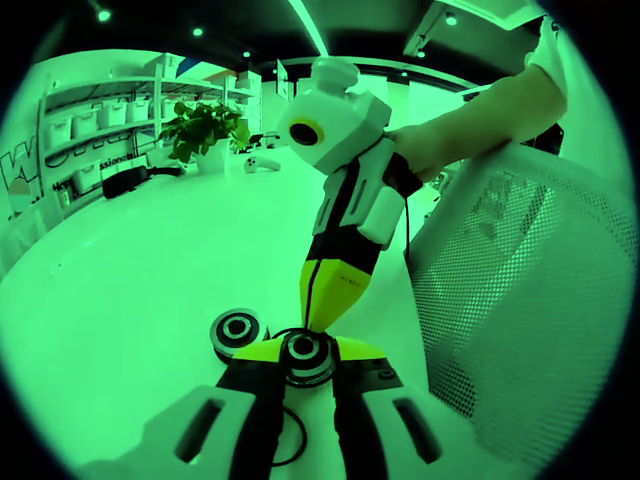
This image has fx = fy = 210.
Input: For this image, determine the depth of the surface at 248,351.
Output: 3.5in.
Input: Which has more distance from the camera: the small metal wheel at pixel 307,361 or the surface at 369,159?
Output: The surface at 369,159.
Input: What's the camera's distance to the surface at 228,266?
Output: 8.8in.
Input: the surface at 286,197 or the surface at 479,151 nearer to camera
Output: The surface at 479,151.
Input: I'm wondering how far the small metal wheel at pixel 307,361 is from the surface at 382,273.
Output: 5.4in.
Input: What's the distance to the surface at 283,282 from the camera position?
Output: 8.1in.
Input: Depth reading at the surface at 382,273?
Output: 8.7in.
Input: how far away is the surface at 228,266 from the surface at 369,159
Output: 7.2in.
